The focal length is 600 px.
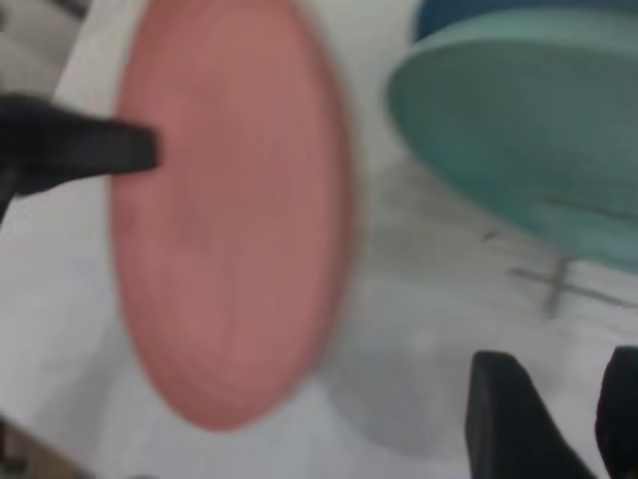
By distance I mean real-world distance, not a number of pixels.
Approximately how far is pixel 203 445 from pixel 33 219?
431mm

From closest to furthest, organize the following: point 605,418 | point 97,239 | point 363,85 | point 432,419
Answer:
point 605,418 < point 432,419 < point 363,85 < point 97,239

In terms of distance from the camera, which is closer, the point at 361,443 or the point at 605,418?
the point at 605,418

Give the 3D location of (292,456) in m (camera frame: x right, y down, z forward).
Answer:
(-0.015, 0.148, 0.425)

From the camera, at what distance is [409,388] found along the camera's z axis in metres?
0.390

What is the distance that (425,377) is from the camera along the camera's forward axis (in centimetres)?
38.6

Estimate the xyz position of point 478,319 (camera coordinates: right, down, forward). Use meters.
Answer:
(0.102, 0.047, 0.378)

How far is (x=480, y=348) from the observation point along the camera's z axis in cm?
37.1

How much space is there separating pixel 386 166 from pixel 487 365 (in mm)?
354

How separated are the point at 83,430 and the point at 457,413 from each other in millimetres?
369

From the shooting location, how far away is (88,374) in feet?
1.944

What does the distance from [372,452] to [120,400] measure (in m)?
0.266

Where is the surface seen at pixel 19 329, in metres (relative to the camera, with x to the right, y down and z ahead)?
(-0.333, 0.097, 0.694)

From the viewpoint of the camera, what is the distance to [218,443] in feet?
1.536

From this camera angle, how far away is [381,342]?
41.3 cm

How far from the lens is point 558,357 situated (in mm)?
343

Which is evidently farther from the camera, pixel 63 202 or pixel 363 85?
pixel 63 202

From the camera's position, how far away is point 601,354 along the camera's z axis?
1.086 feet

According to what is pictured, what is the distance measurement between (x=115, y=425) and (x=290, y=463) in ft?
0.660

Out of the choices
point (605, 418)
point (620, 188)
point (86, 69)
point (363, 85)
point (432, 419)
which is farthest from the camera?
point (86, 69)

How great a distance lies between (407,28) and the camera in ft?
1.610

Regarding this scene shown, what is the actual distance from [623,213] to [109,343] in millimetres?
465

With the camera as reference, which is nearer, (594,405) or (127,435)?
(594,405)
